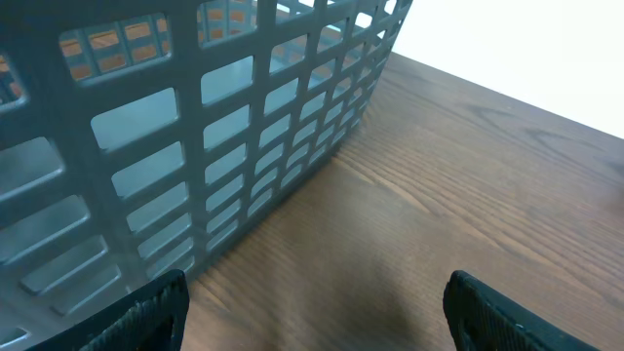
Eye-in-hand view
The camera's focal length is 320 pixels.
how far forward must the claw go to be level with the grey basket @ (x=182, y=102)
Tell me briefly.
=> About 3.6 cm along the axis.
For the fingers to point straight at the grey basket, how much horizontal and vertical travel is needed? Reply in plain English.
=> Needs 4.4 cm left and 4.7 cm up to point at the grey basket.
